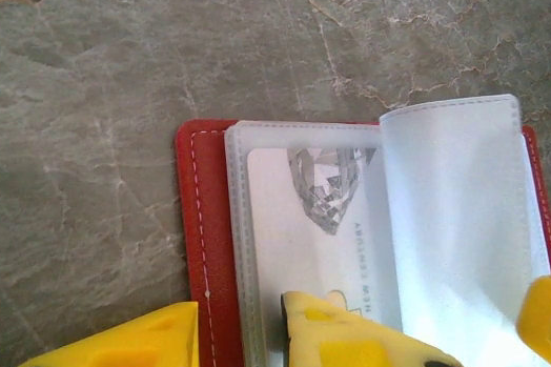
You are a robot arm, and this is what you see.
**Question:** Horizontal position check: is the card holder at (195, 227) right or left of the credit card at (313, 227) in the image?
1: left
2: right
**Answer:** 1

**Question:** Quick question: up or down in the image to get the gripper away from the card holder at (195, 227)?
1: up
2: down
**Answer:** 2

